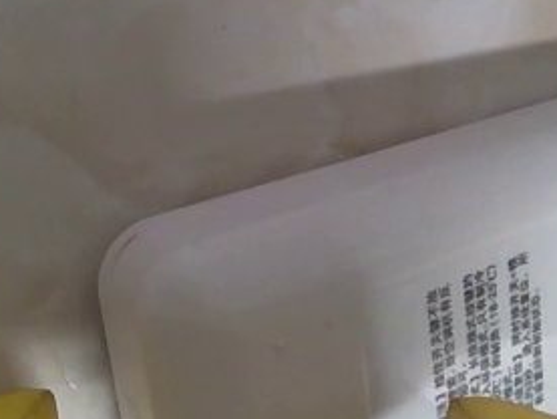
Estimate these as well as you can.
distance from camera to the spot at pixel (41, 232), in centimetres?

9.5 cm.

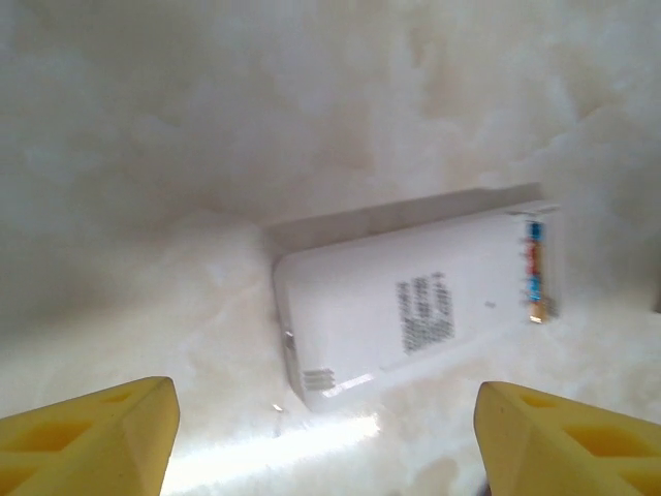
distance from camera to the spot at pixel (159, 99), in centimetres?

11.5 cm.

